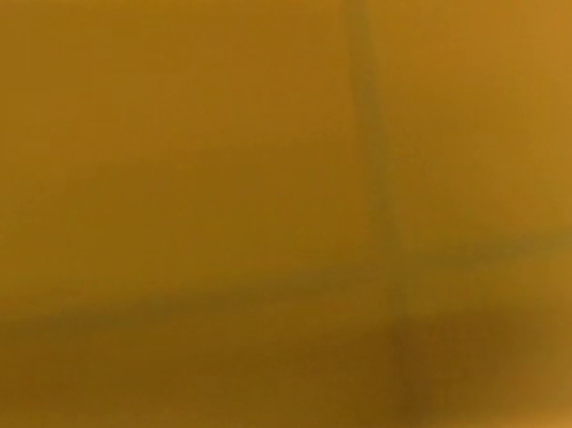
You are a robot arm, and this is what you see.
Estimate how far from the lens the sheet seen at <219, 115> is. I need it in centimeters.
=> 11.6 cm
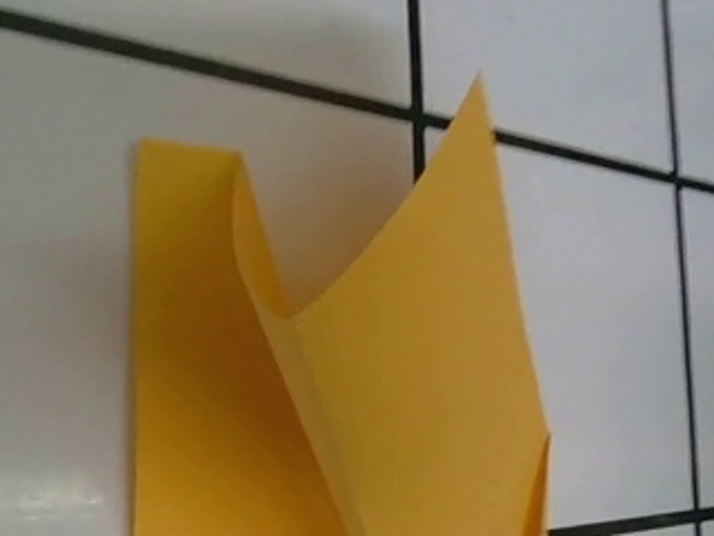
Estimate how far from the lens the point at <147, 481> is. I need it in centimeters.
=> 15.6 cm
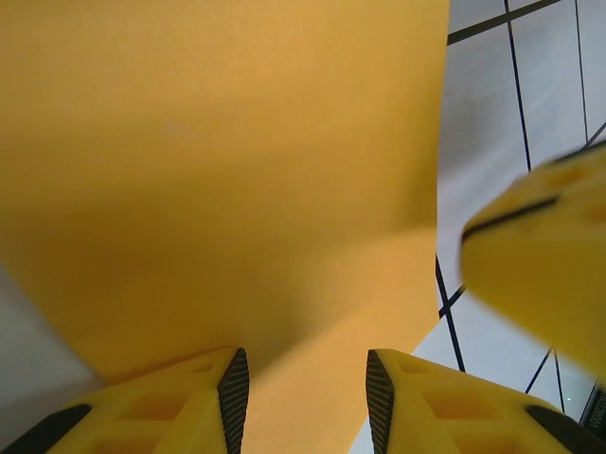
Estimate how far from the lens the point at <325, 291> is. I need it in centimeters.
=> 11.2 cm
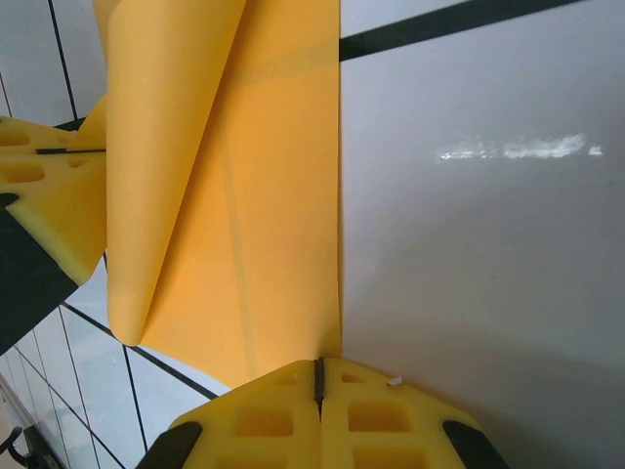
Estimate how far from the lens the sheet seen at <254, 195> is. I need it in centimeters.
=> 9.5 cm
